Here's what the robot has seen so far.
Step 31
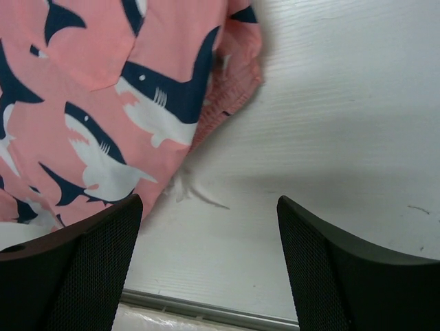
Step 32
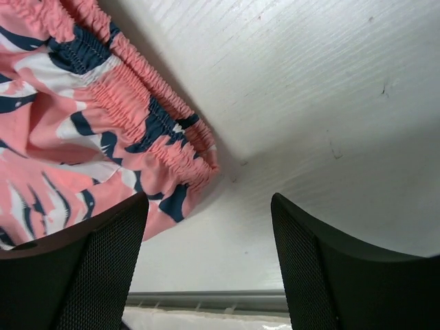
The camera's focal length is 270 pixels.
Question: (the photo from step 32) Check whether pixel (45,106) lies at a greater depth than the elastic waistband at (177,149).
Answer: Yes

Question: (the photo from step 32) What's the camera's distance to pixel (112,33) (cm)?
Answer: 14.1 cm

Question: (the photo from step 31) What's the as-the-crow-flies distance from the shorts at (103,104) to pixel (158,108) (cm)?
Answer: 5.5 cm

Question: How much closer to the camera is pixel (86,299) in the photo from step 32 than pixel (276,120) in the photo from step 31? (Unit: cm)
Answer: 13.6 cm

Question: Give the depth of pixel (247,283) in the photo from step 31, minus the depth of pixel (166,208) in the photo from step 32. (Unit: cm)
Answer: 12.0 cm

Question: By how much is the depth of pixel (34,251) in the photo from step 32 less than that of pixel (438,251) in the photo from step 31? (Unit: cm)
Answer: 14.5 cm

